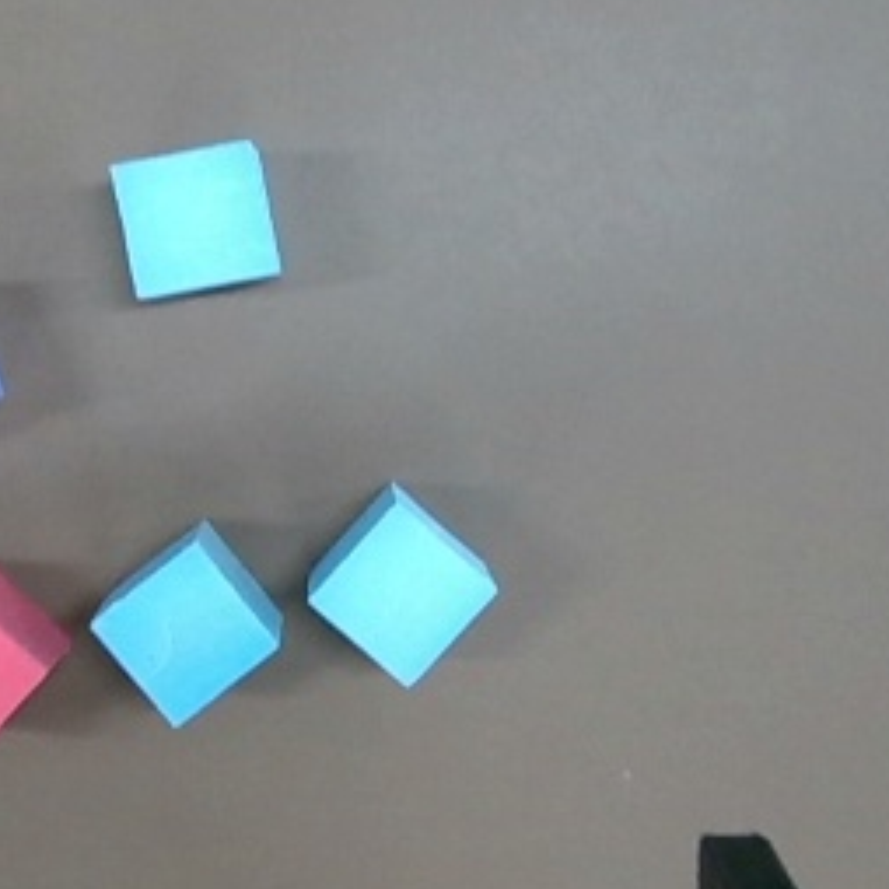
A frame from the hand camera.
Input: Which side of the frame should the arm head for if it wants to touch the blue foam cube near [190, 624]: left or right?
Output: left
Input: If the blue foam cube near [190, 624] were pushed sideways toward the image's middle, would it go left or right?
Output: right
